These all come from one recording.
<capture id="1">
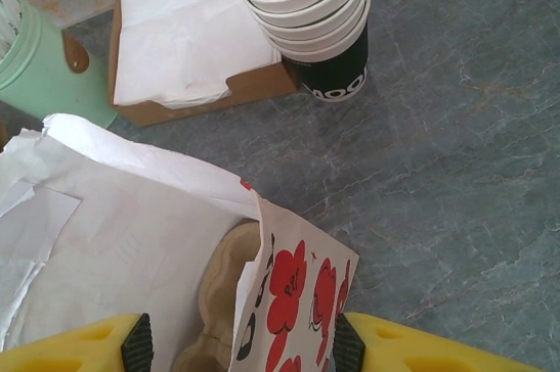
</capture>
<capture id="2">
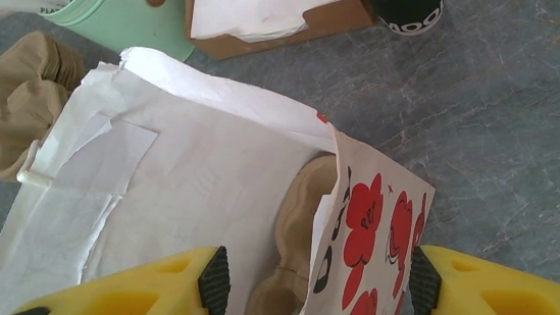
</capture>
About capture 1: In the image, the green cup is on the left.
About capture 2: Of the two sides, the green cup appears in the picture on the left.
